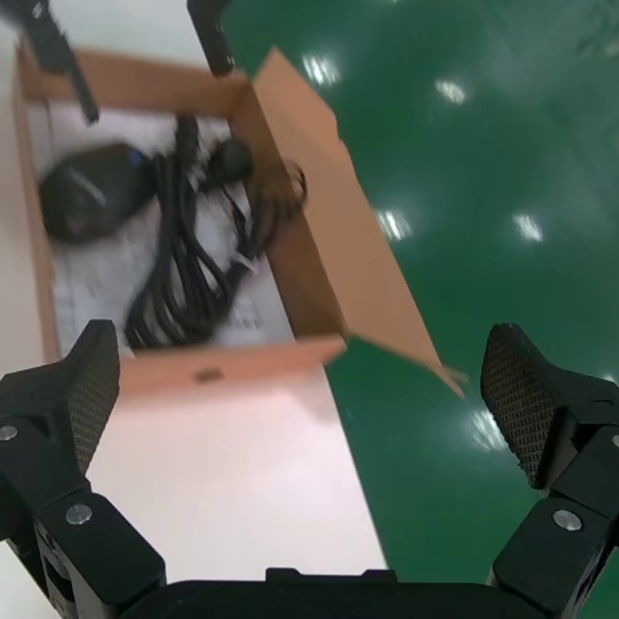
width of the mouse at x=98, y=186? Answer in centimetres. Maybe 5 cm.
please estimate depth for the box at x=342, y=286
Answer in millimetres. About 379 mm.
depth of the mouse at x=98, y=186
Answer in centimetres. Roughly 36 cm.
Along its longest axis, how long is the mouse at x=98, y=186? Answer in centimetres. It's about 8 cm long.
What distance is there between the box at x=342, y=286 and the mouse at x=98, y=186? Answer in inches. 7 in
